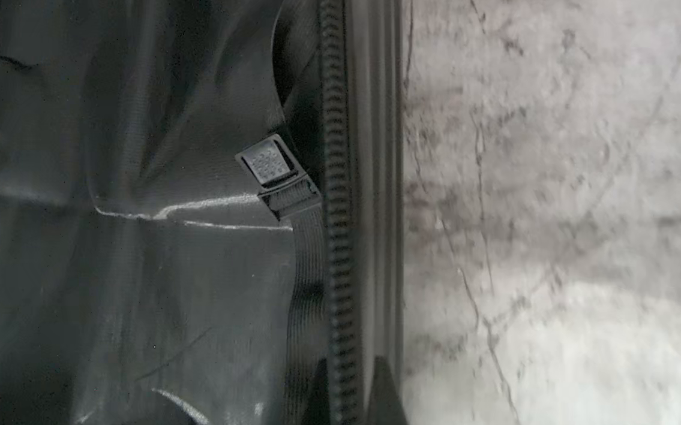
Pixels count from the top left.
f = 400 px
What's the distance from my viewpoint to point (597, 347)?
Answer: 14.7 cm
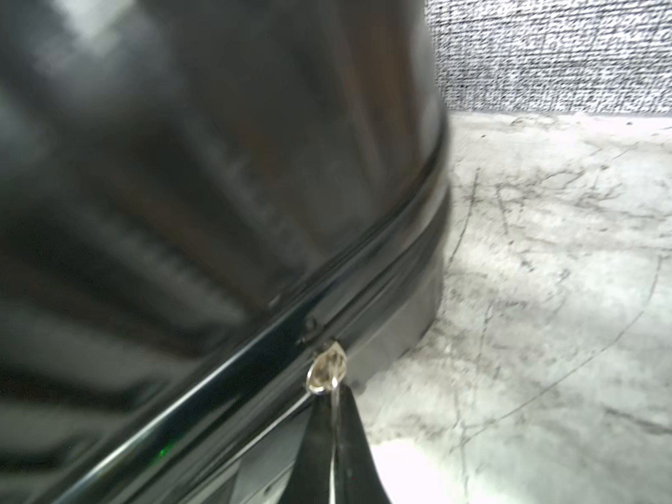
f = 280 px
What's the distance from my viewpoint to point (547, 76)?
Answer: 25.8 cm
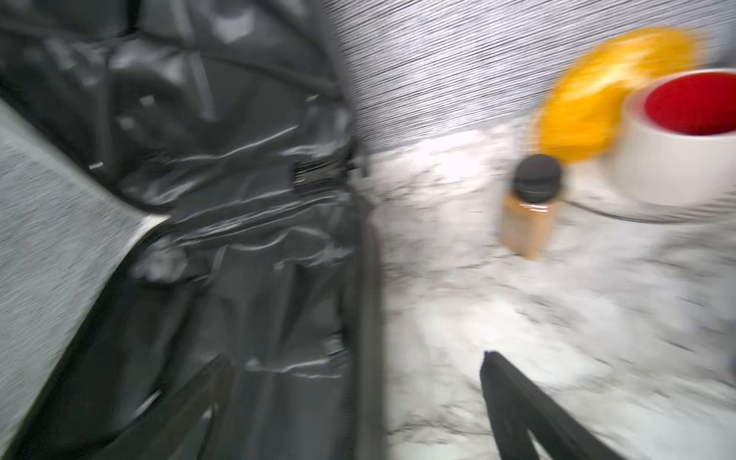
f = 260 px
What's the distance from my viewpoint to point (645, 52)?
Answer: 25.6 cm
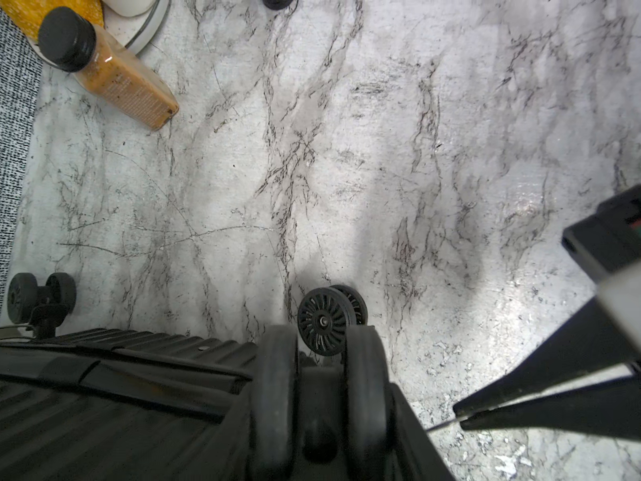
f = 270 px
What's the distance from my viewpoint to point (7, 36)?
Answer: 29.9 cm
